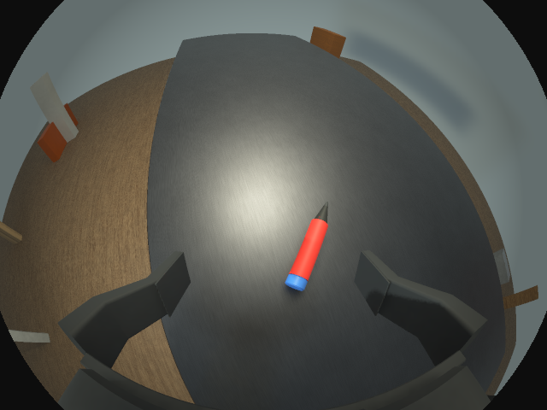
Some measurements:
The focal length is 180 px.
nearest to cam (the spot at x=138, y=342|the marker at pixel x=308, y=251):
The marker at pixel x=308, y=251.
the spot at x=409, y=160 z distance from camera:
275 mm.
camera-nearest of the spot at x=261, y=67 and the spot at x=385, y=319:
The spot at x=385, y=319.
